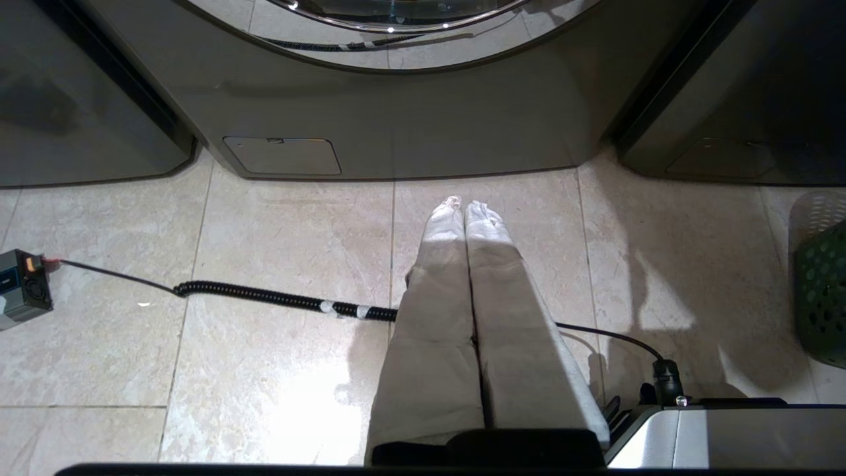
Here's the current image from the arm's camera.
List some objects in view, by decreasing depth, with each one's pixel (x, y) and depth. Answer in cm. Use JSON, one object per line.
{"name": "gray washing machine", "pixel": [73, 108], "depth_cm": 57.4}
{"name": "gray washing machine", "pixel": [265, 109], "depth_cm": 56.2}
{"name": "gray washing machine", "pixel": [753, 92], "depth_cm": 54.3}

